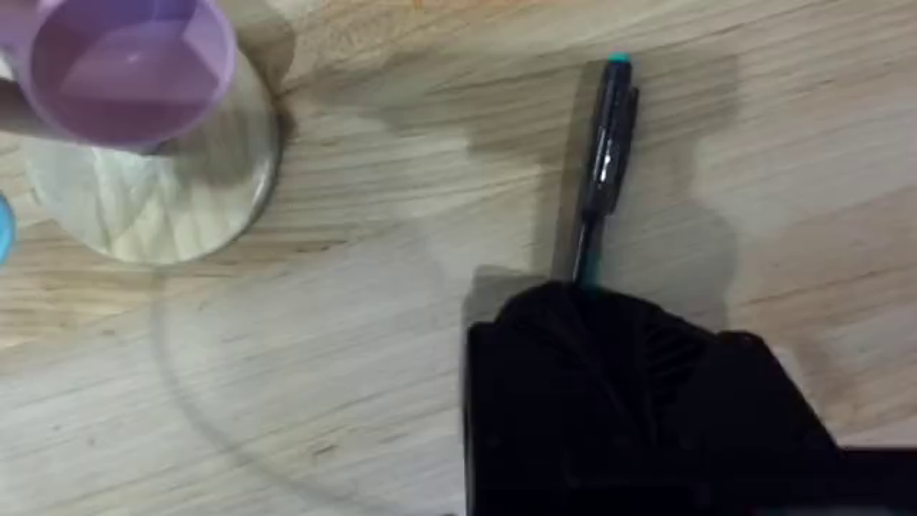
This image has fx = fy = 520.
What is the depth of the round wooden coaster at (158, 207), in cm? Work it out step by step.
Real size ≈ 9.5 cm
Opposite edges: (57, 221), (278, 132)
Apparent size = √((278 - 57)² + (221 - 132)²) = 238 px
Depth = focal length × real size / apparent size = 520 × 9.5 / 238 = 20.8 cm
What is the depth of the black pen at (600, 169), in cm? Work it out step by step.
Real size ≈ 1.5 cm
Opposite edges: (586, 167), (624, 174)
Apparent size = √((624 - 586)² + (174 - 167)²) = 39 px
Depth = focal length × real size / apparent size = 520 × 1.5 / 39 = 20.0 cm
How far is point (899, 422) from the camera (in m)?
0.213
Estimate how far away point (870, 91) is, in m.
0.198
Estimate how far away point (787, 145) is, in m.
0.202
